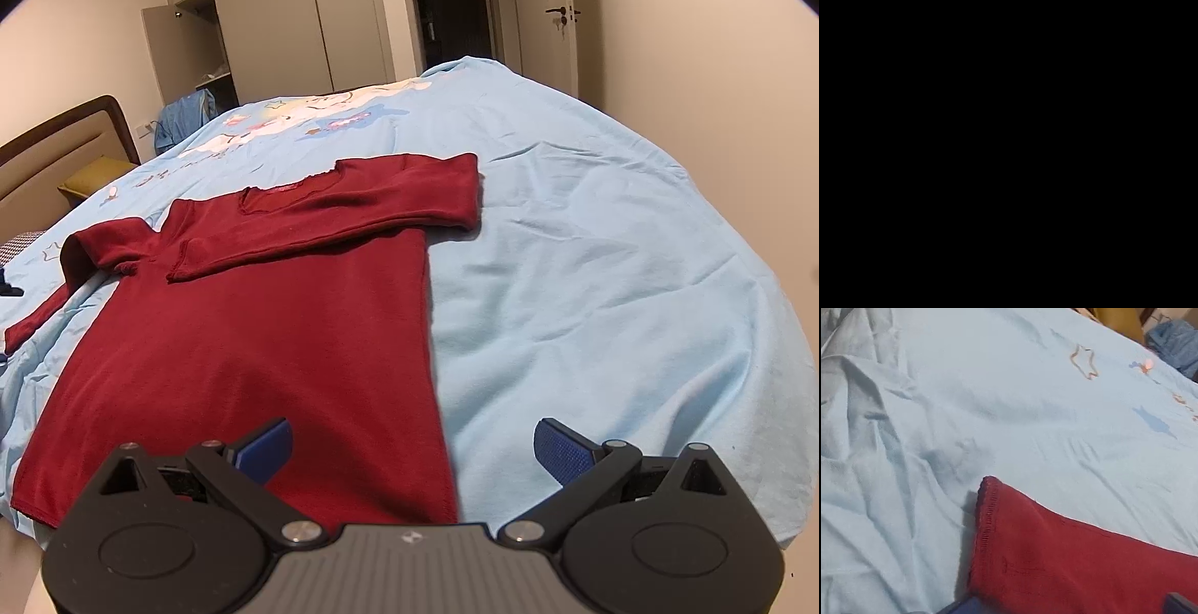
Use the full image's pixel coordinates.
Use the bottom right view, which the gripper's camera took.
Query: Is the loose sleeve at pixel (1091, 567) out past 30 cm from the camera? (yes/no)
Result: no
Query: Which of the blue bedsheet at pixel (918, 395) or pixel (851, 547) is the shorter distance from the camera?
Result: pixel (851, 547)
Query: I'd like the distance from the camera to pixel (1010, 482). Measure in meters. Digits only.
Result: 0.256
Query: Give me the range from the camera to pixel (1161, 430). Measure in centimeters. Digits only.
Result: 57.5
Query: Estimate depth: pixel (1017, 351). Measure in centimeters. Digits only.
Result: 39.0
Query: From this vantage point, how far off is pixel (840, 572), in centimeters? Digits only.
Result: 11.5
